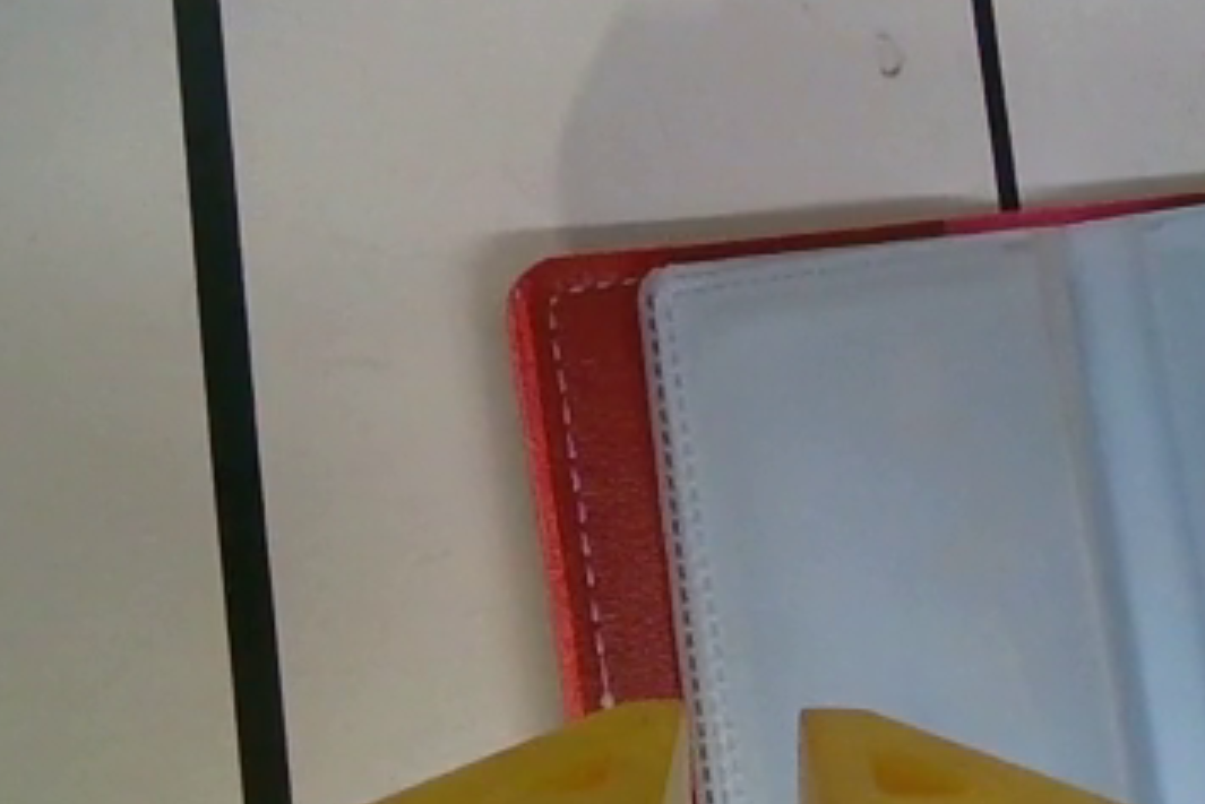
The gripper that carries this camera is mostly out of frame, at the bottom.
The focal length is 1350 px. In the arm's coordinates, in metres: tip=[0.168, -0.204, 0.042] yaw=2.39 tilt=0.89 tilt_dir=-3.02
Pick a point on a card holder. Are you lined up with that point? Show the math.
Card holder: at (1067, 480)
Going straight down, the gripper lands at: (494, 716)
Offset right in the image ≈ 0.073 m
Offset up in the image ≈ 0.023 m
Image right, in the arm's axes = (cos(yaw), sin(yaw)) = (cos(2.39), sin(2.39)) = (-0.731, 0.683)
Image up, in the arm's axes = (-sin(yaw), cos(yaw)) = (-0.683, -0.731)
Move = offset right × image right + offset up × image up = 0.073 × (-0.731, 0.683) + 0.023 × (-0.683, -0.731) = (-0.069, 0.033) m
Goal = tip + move = (0.168, -0.204) + (-0.069, 0.033) = (0.099, -0.171) m
Distance to move = √((-0.069)² + 0.033²) = 0.076 m
Lined up (within 0.02 m)? 0.076 ≥ 0.02, so no
